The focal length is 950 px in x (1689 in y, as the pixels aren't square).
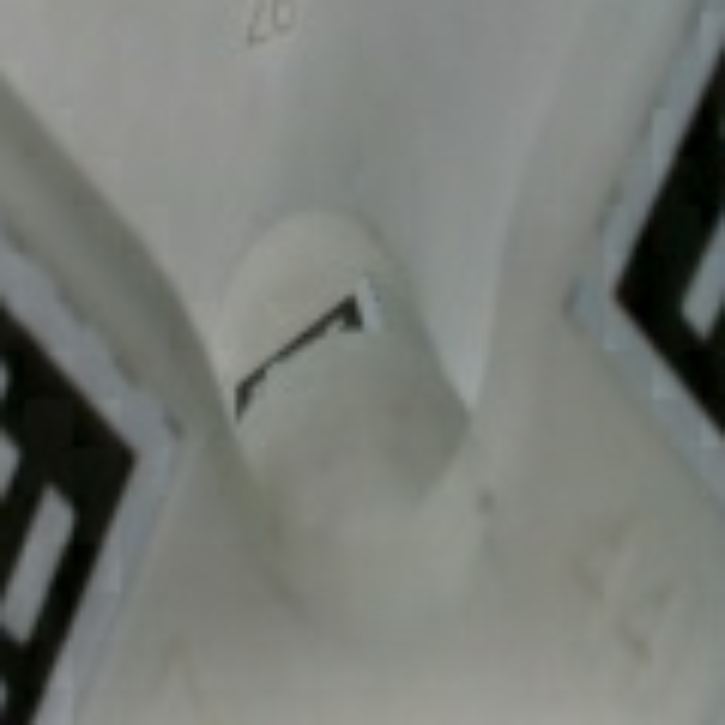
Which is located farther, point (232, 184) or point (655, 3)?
point (232, 184)

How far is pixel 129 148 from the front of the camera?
0.18 metres

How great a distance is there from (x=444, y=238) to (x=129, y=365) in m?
0.12

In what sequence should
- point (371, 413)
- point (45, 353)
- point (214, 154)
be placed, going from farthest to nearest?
point (214, 154) → point (371, 413) → point (45, 353)

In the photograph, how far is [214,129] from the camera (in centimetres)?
17.8

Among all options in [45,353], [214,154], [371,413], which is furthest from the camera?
[214,154]

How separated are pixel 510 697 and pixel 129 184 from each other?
0.12 m

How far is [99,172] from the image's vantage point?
0.17m

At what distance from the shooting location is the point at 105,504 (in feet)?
0.24

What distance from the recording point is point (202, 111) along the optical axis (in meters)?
0.18

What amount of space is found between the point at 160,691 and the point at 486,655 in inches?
1.01

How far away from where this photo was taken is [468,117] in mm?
183

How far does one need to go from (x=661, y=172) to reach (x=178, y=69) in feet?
0.39

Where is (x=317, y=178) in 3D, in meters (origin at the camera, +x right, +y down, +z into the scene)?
(-0.009, -0.020, 0.181)

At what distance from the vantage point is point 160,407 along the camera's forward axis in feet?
0.24

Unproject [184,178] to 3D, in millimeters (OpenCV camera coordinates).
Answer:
(-33, -20, 178)

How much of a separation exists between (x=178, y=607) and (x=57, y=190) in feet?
0.07

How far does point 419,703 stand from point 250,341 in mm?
104

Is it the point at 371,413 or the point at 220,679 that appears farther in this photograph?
the point at 371,413

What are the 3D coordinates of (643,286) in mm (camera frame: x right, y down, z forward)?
(21, -3, 75)

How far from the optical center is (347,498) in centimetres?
9.3

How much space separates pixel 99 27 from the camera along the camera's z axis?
172mm
